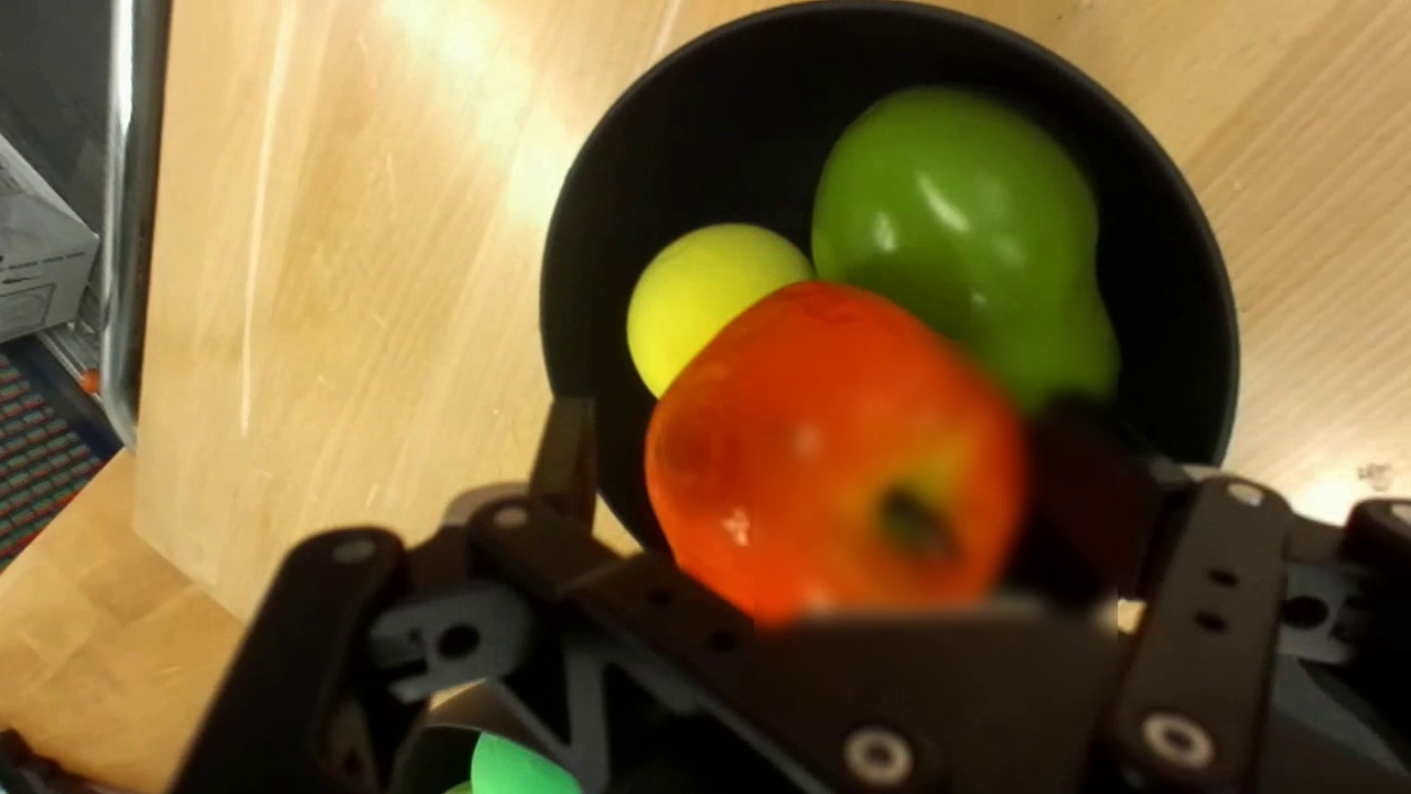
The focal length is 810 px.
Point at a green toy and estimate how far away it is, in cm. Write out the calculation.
Location: (952, 205)
Edge pixels: (839, 141), (1108, 319)
Span in the image = sqrt((1108 - 839)^2 + (319 - 141)^2) = 323 px
Actual span ≈ 8.0 cm
Distance from the camera = focal length * actual span / span in the image = 810 * 8.0 / 323 = 20.1 cm
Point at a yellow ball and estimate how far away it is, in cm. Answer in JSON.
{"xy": [732, 260], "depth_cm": 23.0}
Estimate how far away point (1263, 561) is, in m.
0.10
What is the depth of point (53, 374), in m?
2.17
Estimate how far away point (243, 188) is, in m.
0.36
